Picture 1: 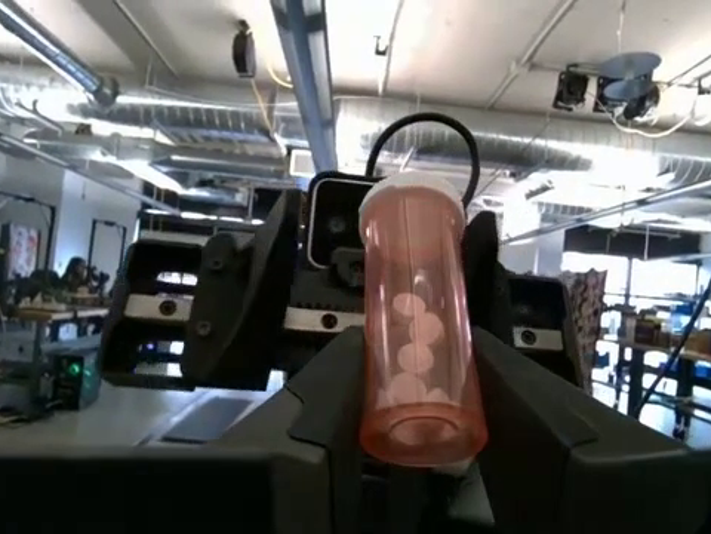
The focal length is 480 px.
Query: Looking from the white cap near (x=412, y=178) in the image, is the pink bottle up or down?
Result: down
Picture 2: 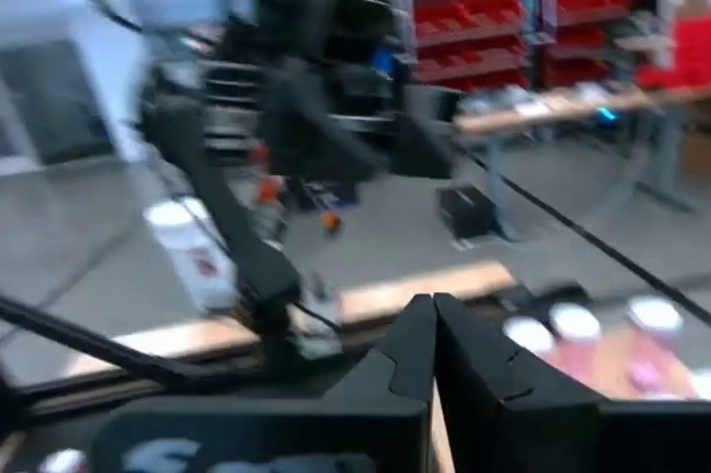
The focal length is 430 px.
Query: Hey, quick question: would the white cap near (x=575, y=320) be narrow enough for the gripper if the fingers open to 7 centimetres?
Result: Yep
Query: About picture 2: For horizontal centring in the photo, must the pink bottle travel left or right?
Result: left
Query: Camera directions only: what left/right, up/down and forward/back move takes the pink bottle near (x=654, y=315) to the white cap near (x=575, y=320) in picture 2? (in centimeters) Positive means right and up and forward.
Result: (-5.1, -0.5, 0.7)
